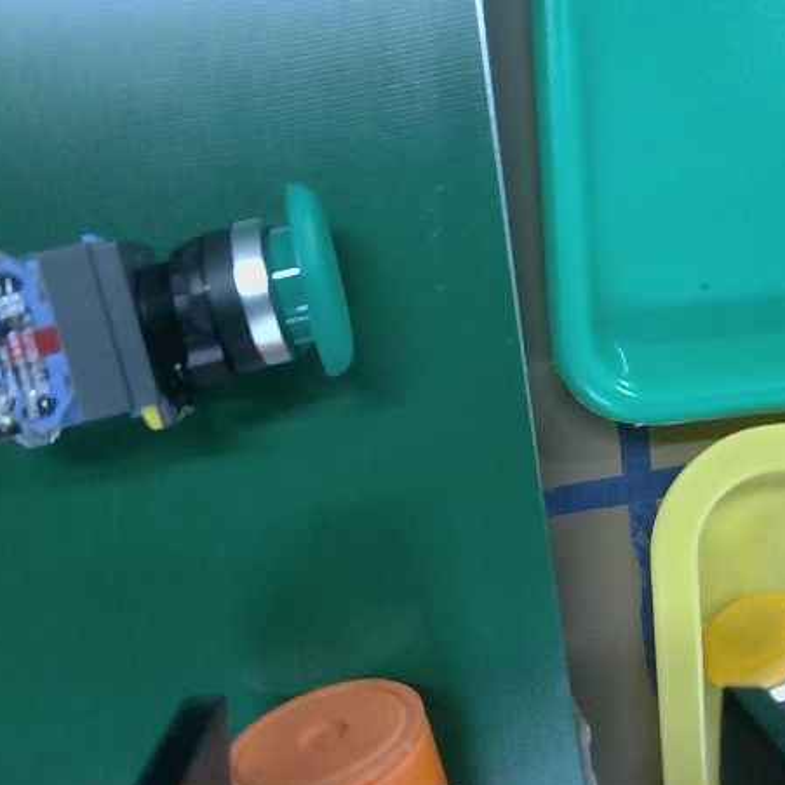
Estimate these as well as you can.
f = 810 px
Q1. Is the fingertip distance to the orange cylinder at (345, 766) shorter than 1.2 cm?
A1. nope

